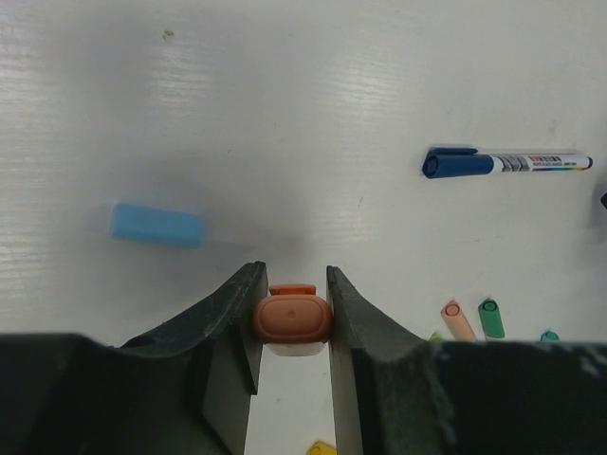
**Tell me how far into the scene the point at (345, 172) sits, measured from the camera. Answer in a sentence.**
The point at (345, 172) is at a depth of 0.168 meters.

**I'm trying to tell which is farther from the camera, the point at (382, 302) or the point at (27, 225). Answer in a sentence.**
Measured from the camera, the farther of the point at (382, 302) and the point at (27, 225) is the point at (382, 302).

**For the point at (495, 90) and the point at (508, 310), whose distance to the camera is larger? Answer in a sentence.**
Between the point at (495, 90) and the point at (508, 310), the greater distance from the camera belongs to the point at (508, 310).

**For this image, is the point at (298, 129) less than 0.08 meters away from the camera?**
No

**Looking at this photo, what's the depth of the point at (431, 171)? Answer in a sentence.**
From where the picture was taken, the point at (431, 171) is about 0.182 meters away.

